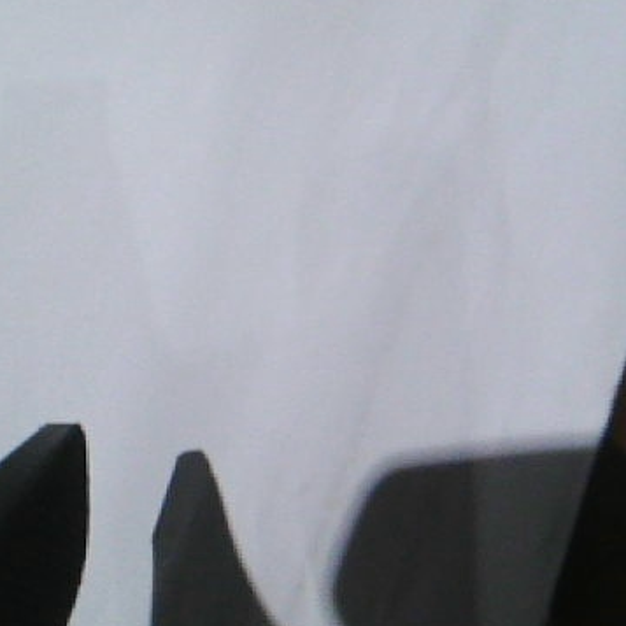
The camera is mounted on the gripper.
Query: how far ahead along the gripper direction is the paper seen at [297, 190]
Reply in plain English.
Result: The forward distance from the fingertips along the approach axis to the paper seen at [297, 190] is 6.1 centimeters.
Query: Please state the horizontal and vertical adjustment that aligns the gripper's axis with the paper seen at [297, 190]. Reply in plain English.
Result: The alignment correction needed for the paper seen at [297, 190] in gripper coordinates is 0.3 centimeters left and 2.5 centimeters up.
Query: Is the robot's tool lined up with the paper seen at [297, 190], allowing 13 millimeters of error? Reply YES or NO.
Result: NO
